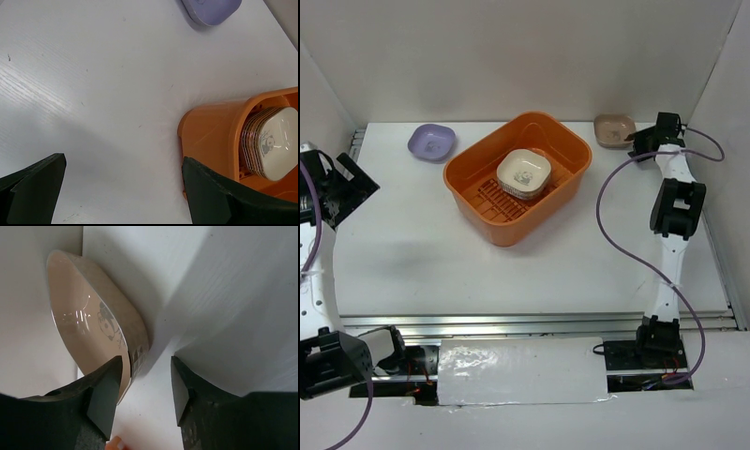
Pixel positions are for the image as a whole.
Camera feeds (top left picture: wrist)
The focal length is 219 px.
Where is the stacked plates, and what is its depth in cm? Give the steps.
Pixel: (275, 142)
Opposite edges: (265, 108), (279, 179)
Span in the image = sqrt((279 - 265)^2 + (179 - 108)^2) = 72 px
True span: about 15.6 cm
Depth = focal length * true span / span in the image = 219 * 15.6 / 72 = 47.5 cm
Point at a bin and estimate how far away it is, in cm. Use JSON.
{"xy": [214, 133], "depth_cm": 34.4}
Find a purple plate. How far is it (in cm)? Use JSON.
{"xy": [211, 8], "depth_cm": 44.7}
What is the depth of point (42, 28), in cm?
33.3
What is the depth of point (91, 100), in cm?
37.6
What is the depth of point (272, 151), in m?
0.501
